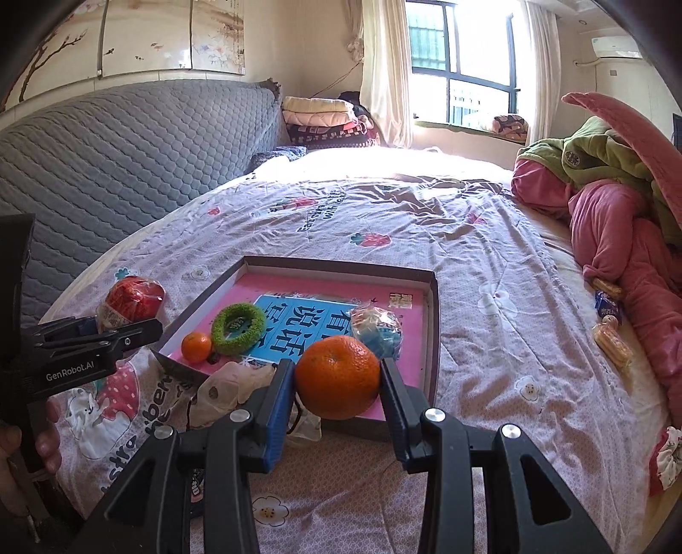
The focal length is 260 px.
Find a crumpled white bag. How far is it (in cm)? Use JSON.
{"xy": [230, 389], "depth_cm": 16.2}
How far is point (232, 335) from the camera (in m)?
0.300
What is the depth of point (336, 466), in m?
0.176
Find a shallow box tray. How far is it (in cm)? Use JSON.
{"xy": [435, 324], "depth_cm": 26.3}
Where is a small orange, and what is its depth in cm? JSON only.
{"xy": [196, 347], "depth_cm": 25.4}
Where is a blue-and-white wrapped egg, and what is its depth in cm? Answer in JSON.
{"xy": [380, 328], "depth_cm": 22.6}
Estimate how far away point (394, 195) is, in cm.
65.8
